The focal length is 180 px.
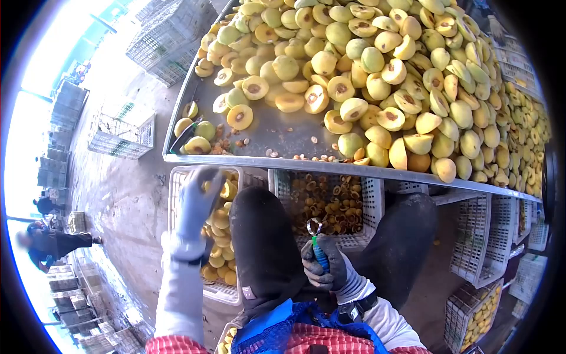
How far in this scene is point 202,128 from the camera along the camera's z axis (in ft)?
1.48

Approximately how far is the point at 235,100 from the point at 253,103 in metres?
0.06

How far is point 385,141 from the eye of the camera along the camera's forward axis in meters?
0.33

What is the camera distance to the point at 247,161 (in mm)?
391

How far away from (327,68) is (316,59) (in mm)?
36

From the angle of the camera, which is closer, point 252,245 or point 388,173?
point 388,173

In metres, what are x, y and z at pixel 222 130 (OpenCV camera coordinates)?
(-0.167, -0.149, 0.479)

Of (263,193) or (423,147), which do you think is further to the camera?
(263,193)

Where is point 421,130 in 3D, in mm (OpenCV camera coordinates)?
(301, -114, 290)

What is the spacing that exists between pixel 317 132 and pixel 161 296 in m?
0.50

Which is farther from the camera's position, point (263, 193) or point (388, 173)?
point (263, 193)

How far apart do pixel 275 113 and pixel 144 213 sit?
1.22 meters

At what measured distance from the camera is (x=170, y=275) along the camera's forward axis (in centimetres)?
26.1

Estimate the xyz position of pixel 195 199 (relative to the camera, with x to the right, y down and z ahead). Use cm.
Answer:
(-15.1, 2.9, 29.5)

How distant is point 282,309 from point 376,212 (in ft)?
1.36

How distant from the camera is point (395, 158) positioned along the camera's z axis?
1.073 ft

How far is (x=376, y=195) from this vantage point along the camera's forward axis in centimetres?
50.6

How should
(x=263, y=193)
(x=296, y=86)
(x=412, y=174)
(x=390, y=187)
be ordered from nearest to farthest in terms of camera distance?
(x=412, y=174), (x=296, y=86), (x=263, y=193), (x=390, y=187)

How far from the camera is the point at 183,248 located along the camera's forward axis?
26.6cm

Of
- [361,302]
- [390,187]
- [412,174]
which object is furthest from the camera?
[390,187]

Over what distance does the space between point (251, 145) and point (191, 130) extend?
0.18m

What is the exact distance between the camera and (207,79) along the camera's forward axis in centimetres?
52.8

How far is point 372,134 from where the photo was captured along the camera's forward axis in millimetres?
340
